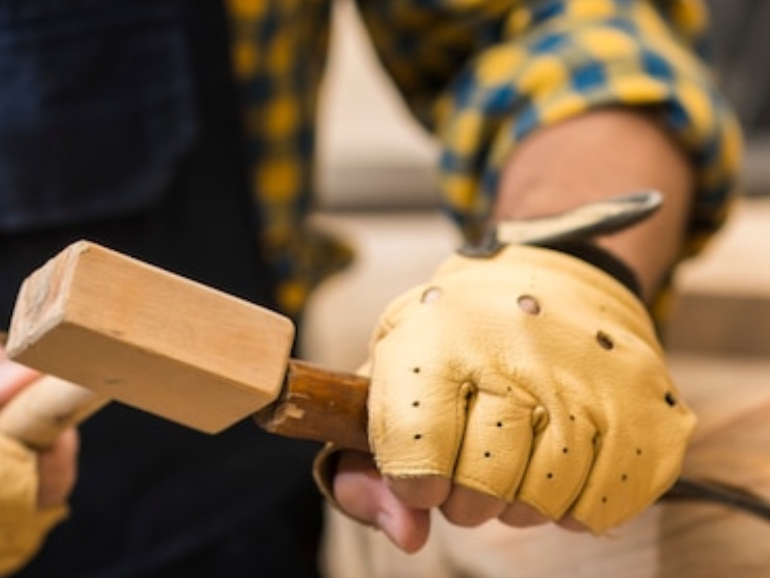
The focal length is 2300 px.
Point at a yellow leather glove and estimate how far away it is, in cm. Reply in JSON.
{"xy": [527, 387], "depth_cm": 69.3}
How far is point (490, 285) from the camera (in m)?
0.71
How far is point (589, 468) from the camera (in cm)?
70.7
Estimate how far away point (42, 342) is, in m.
0.64
